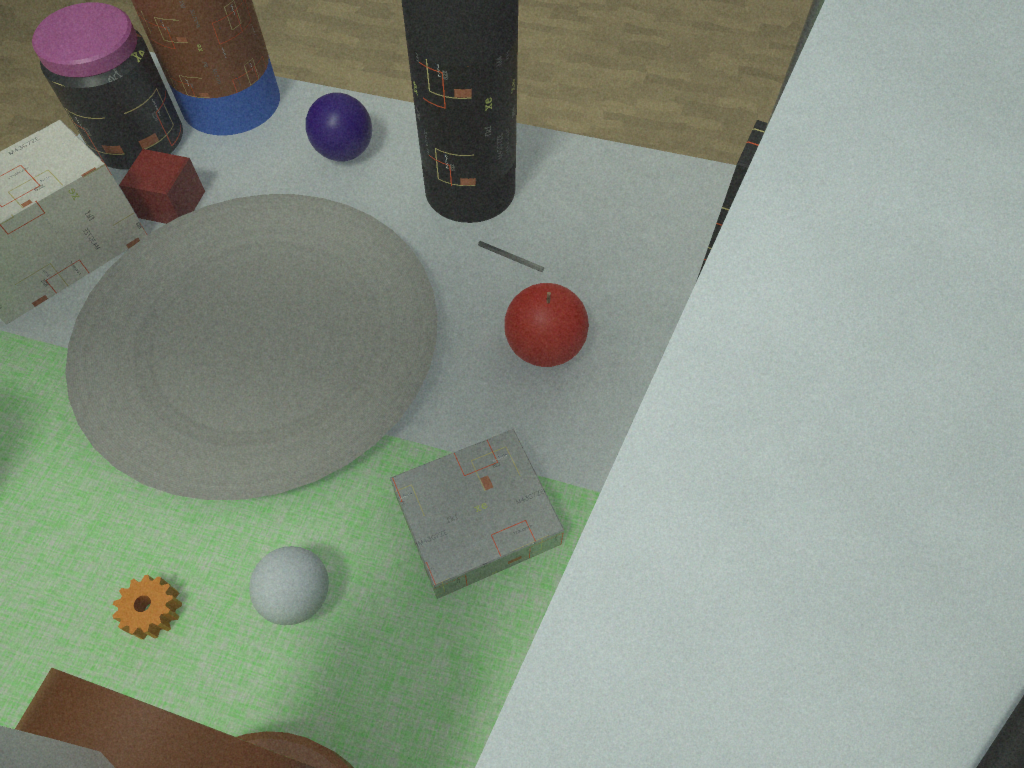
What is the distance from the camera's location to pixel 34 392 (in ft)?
1.829

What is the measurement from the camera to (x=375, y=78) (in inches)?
70.04

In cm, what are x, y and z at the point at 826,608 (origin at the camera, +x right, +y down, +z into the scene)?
(6.5, 4.6, 16.3)

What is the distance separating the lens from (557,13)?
1.901 m

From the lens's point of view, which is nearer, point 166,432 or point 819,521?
point 819,521

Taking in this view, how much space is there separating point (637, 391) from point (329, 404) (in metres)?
0.218

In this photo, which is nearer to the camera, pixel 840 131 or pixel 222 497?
pixel 840 131

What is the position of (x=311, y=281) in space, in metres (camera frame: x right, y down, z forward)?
(-0.154, -0.079, 0.603)

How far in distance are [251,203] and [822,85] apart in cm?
49.3

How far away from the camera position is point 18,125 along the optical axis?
169.5 cm

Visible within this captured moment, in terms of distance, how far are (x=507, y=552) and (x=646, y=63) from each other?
1613 millimetres

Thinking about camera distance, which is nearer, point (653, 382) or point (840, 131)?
point (653, 382)

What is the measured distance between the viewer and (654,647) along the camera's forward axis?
0.158m

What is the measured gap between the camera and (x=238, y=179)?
0.662m

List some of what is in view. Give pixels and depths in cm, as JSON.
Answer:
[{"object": "cube", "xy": [162, 186], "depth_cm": 60.4}, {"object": "plate", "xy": [251, 347], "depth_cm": 57.3}]

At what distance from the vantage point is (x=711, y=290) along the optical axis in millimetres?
203

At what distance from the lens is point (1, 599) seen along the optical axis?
1.589ft

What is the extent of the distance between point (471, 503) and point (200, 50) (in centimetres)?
42.0
